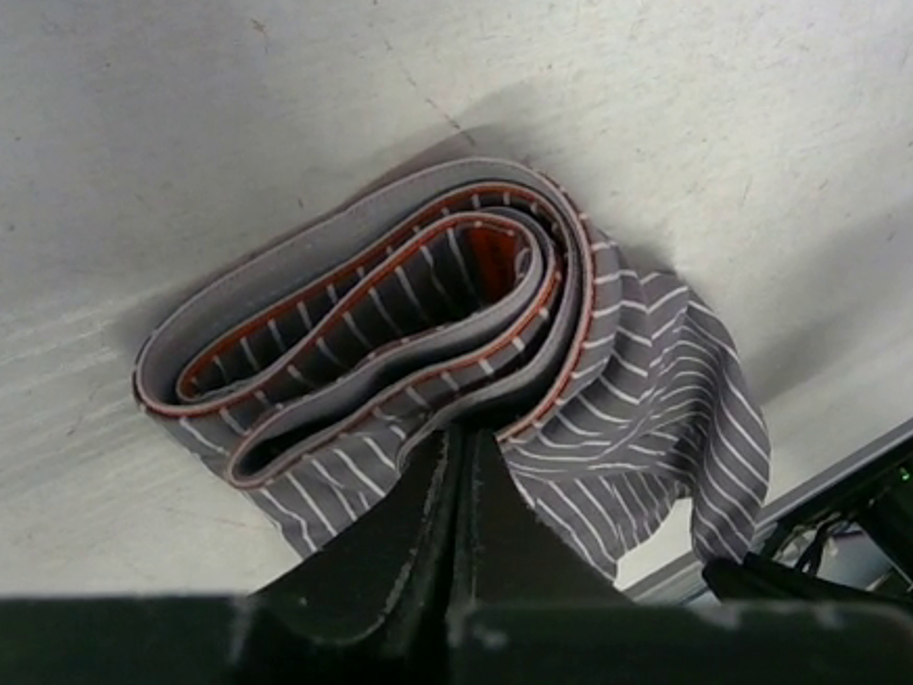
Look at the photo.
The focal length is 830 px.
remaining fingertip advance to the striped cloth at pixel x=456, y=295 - 2.8 cm
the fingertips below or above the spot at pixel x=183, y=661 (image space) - above
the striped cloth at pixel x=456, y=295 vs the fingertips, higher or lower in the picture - higher
